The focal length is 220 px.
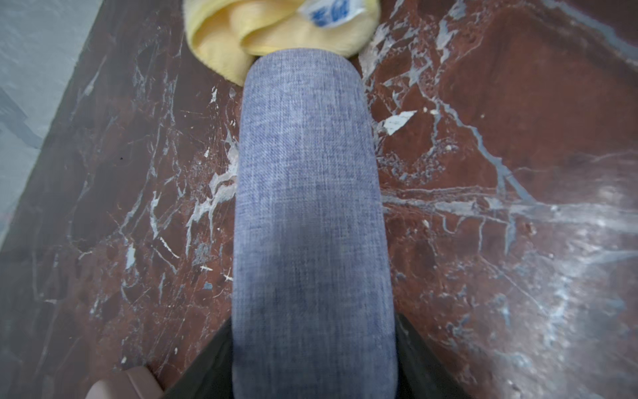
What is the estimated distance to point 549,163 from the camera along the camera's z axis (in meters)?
0.090

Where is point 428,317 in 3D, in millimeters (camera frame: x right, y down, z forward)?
(48, 49, 98)

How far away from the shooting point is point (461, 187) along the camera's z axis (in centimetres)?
10.2

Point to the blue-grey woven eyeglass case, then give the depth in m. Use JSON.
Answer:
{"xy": [310, 207], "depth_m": 0.079}

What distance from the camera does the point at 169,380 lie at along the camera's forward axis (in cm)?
15.8

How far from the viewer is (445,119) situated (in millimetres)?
111

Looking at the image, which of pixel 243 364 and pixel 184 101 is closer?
pixel 243 364

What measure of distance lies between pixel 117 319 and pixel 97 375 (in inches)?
1.86

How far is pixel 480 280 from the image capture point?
9.3cm

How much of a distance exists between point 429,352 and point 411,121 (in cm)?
9.7

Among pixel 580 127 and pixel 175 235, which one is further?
pixel 175 235

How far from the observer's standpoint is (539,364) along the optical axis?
0.081m

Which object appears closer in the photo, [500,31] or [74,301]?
[500,31]

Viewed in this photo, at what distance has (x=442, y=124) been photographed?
0.111 m

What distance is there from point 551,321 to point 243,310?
0.111m

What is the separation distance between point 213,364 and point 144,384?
0.446 ft

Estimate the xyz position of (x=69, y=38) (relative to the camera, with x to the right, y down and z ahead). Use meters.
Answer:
(-0.421, -0.255, 0.379)

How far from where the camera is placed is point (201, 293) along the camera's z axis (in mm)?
160
